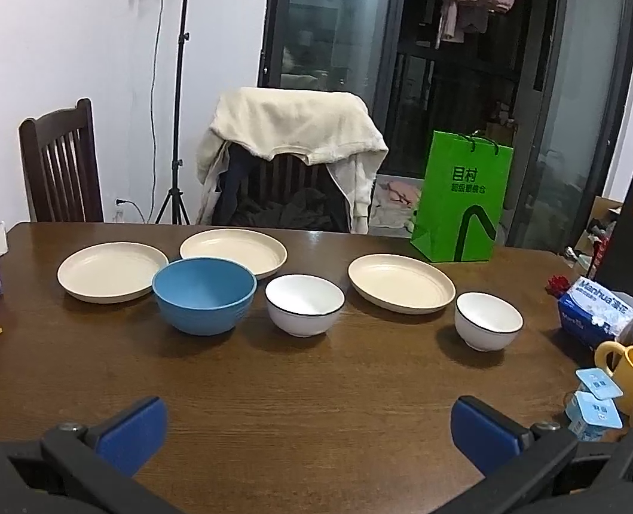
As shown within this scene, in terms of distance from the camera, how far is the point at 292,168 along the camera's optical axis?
1.673m

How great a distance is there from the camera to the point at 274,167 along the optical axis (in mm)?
1656

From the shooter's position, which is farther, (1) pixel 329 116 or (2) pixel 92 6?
(1) pixel 329 116

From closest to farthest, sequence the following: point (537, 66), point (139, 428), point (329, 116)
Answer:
point (139, 428)
point (329, 116)
point (537, 66)

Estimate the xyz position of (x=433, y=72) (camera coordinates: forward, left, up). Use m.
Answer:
(3.803, -1.077, 1.723)

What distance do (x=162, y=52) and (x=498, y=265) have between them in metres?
1.601

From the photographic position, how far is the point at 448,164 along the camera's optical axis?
0.881 meters

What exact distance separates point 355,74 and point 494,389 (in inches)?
79.80

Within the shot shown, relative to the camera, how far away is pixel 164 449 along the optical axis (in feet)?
1.404

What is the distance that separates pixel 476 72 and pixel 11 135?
4.069 meters

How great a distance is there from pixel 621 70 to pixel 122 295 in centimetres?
308.0

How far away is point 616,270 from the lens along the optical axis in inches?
28.35

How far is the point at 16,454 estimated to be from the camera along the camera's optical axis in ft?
0.247

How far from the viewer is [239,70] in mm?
1967

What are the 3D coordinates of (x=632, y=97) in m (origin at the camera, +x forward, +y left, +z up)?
(2.295, -2.086, 1.106)

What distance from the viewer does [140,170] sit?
1969mm

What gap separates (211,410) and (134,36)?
1823 mm

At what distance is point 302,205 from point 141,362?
3.934 feet

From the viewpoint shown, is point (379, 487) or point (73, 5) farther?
point (73, 5)

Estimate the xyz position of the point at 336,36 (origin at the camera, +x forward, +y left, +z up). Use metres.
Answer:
(2.143, -0.105, 1.158)

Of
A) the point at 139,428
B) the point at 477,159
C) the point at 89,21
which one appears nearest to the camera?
the point at 139,428

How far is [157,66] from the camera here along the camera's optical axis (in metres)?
1.746

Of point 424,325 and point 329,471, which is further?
point 424,325
